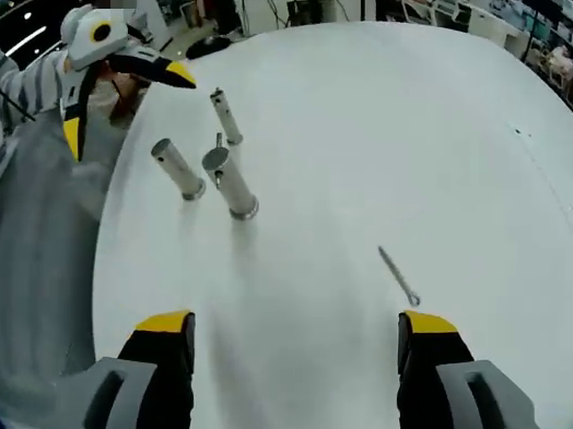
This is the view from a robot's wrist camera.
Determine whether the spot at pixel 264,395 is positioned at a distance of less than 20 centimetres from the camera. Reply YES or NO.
YES.
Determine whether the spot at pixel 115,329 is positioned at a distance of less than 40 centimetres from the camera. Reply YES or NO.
YES.
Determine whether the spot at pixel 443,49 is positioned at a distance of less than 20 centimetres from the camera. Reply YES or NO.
NO.
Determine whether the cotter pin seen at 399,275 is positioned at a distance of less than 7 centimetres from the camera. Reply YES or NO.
NO.
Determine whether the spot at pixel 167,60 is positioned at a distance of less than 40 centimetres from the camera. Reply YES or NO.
YES.
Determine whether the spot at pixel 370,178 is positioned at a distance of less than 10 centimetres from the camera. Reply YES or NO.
NO.
